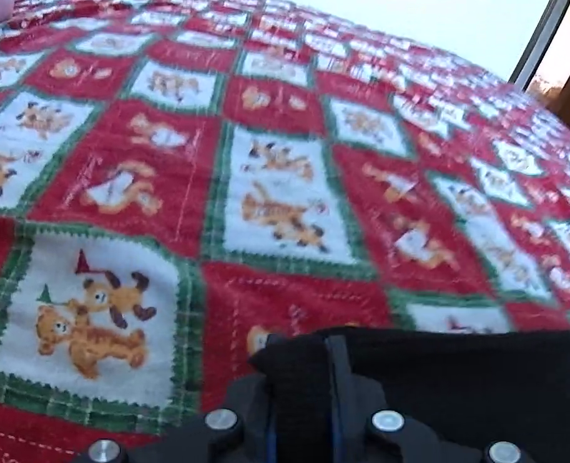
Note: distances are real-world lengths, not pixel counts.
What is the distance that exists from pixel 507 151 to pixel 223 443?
58.3cm

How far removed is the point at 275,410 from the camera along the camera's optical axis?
9.0 cm

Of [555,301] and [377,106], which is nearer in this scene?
[555,301]

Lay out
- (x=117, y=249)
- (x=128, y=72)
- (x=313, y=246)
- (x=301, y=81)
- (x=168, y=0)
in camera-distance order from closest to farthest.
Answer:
(x=117, y=249) < (x=313, y=246) < (x=128, y=72) < (x=301, y=81) < (x=168, y=0)

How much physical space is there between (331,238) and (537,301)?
0.562 ft

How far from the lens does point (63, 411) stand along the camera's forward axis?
104 mm

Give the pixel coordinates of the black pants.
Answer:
(534,386)

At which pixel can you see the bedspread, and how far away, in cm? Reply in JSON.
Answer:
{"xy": [129, 174], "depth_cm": 20.8}

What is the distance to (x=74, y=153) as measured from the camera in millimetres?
209

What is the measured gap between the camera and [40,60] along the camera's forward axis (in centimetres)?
29.8

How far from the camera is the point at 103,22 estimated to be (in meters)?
0.424

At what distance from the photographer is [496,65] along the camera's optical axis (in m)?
2.109

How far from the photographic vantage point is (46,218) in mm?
164

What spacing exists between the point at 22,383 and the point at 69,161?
14.1 cm

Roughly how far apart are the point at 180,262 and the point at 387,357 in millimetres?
101

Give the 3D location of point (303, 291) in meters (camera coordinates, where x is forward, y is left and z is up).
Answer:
(0.181, -0.009, -0.028)

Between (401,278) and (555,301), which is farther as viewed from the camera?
(555,301)

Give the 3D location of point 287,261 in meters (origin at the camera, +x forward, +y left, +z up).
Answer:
(0.194, -0.001, -0.015)

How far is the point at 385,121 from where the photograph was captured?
0.390 meters
